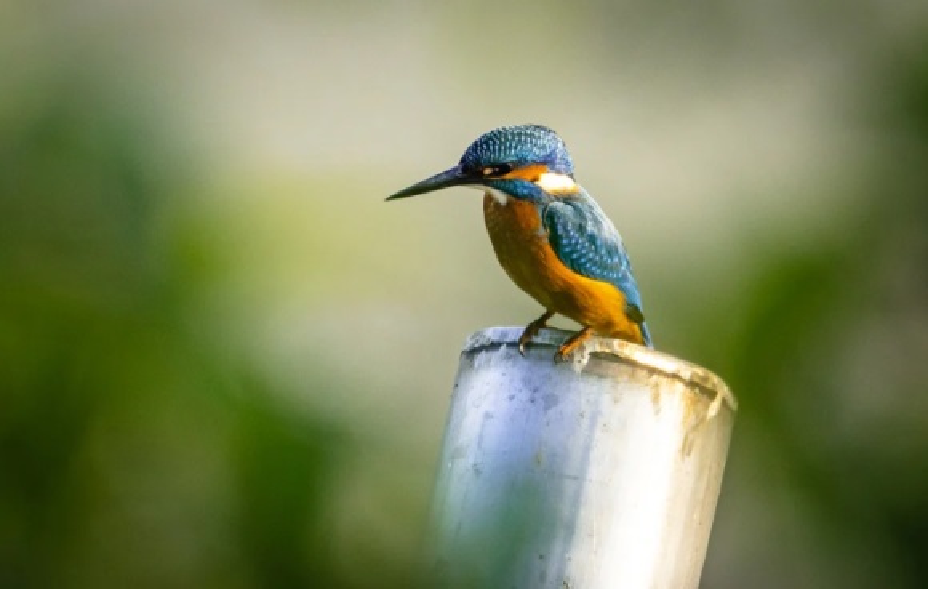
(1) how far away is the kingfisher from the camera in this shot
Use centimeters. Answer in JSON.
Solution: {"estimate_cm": 68.1}
